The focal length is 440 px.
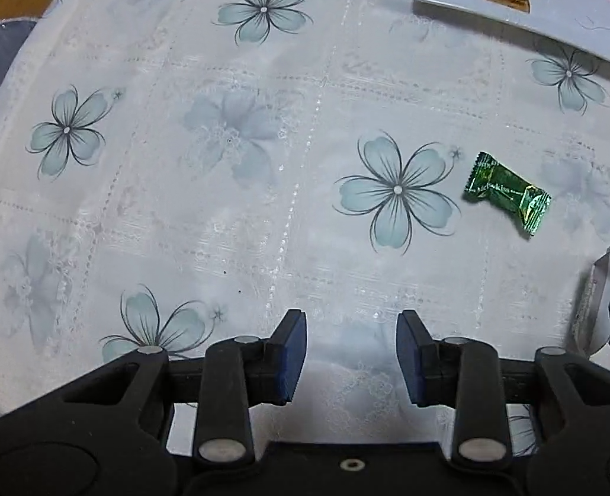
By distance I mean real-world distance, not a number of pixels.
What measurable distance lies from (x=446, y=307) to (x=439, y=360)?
0.161 meters

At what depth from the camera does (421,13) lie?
12.07 inches

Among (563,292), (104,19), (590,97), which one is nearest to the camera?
(563,292)

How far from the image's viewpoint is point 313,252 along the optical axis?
0.883ft

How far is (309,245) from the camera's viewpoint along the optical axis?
0.271 m

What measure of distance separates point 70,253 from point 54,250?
1.5 cm

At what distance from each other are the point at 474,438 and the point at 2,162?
1.236 feet

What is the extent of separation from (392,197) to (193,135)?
14.1cm

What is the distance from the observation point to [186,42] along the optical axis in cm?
31.2

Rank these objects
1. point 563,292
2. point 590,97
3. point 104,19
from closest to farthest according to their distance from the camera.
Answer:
point 563,292
point 590,97
point 104,19

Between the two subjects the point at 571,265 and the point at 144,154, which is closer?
the point at 571,265

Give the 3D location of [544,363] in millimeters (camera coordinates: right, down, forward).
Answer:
(53, 27, 87)

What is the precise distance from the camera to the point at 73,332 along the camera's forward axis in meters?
0.264

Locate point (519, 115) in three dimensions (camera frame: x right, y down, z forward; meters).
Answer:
(0.155, -0.095, 0.284)

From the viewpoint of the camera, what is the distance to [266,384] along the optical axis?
0.103m

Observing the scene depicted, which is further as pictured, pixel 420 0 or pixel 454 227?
pixel 420 0

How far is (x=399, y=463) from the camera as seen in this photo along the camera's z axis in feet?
0.199

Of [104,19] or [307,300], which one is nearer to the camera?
[307,300]

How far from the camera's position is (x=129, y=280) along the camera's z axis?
0.888 feet

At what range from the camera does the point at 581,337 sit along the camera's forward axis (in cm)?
22.4

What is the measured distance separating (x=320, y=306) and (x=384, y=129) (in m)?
0.125

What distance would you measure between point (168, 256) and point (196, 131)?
3.48 inches

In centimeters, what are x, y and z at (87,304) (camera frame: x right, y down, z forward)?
(-14.5, 3.9, 26.8)
